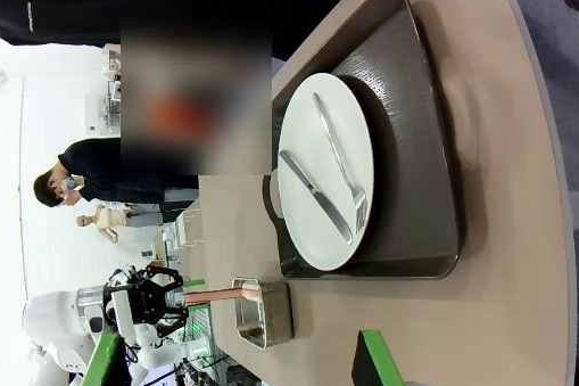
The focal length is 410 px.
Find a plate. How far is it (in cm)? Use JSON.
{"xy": [316, 237], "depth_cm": 56.5}
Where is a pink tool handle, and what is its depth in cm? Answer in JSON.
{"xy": [222, 294], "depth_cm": 75.0}
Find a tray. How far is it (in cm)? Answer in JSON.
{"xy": [377, 52], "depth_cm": 41.8}
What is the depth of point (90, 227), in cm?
430.4
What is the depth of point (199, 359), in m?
2.206
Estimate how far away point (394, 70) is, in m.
0.395
